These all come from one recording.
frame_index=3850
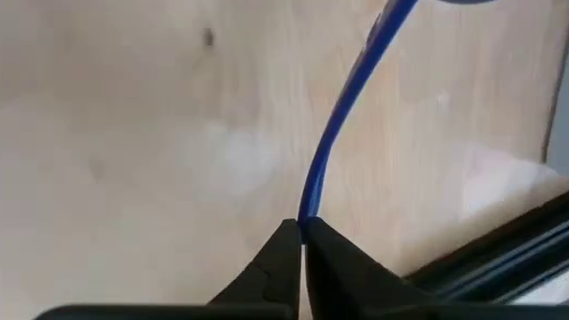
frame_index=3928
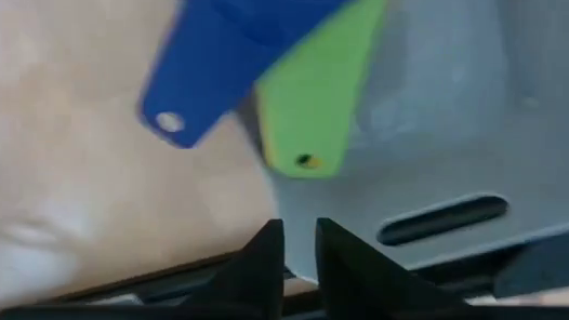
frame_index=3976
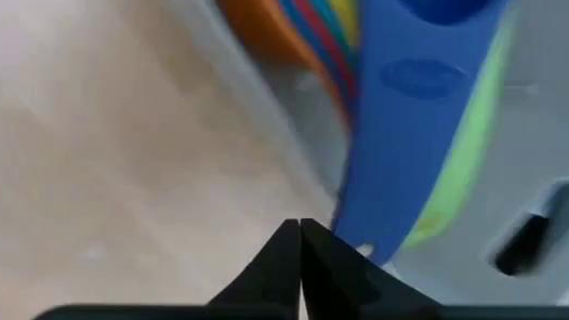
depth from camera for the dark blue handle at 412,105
~0.086 m
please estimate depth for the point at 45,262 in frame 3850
~0.133 m
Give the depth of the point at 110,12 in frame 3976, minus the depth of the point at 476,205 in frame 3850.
-0.133 m
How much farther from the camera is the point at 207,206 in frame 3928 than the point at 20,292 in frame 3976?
0.116 m
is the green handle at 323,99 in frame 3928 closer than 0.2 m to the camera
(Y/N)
Y
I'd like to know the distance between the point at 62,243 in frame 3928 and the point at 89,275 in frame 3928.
~0.036 m
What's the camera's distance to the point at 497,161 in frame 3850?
~0.236 m
